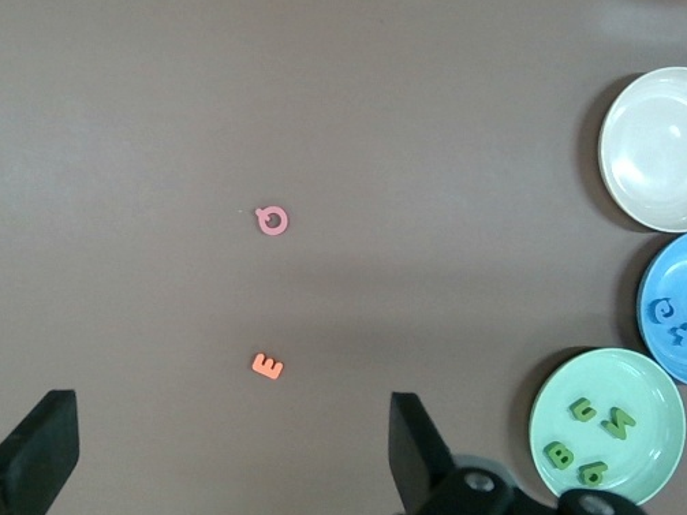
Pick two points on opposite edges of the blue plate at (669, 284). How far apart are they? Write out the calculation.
Actual span ≈ 15.4 cm
Opposite edges: (668, 245), (668, 372)
Apparent span = 372 - 245 = 127 px
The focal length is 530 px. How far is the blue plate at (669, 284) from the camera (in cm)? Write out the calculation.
Depth = focal length · actual span / apparent span = 530 · 15.4 / 127 = 64.3 cm
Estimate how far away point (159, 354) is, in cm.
60.0
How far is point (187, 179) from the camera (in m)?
0.600
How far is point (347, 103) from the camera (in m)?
0.617
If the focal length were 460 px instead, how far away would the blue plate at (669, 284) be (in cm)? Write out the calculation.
Depth = focal length · actual span / apparent span = 460 · 15.4 / 127 = 55.8 cm
